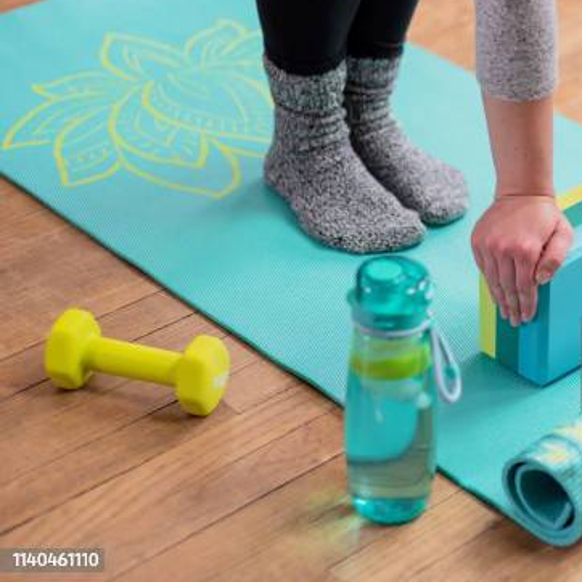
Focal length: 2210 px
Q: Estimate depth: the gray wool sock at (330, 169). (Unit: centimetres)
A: 225.3 cm
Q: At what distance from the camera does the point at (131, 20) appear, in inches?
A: 106.0 in
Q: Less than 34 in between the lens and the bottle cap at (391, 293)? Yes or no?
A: no
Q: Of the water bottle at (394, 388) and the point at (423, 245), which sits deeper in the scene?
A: the point at (423, 245)
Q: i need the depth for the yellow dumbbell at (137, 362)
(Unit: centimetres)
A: 198.6 cm
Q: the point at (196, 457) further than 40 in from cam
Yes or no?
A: yes
